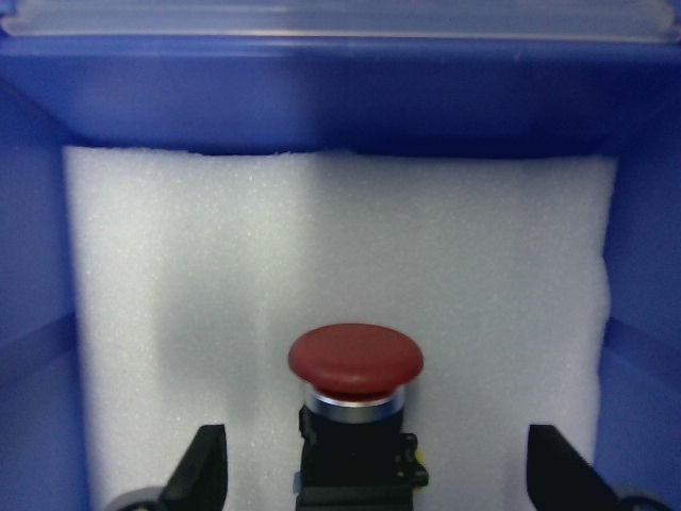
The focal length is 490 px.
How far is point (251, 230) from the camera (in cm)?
15.6
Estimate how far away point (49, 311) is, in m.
0.147
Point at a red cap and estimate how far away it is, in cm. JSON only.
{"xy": [351, 361], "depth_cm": 13.2}
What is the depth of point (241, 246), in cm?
15.7
